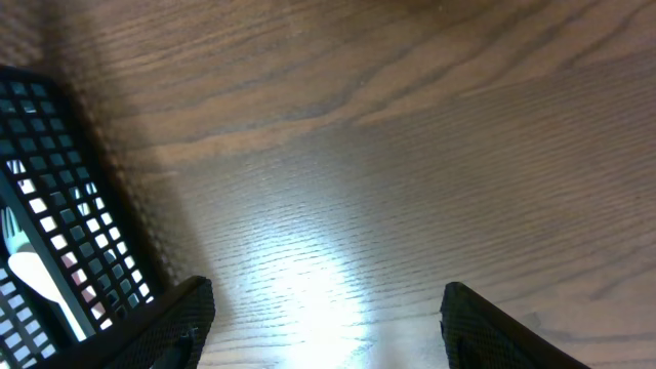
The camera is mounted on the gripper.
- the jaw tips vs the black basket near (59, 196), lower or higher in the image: lower
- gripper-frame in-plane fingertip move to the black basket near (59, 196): left: 17.1 cm, down: 2.5 cm
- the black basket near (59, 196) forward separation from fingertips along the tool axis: 11.6 cm
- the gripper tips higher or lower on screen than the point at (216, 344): higher
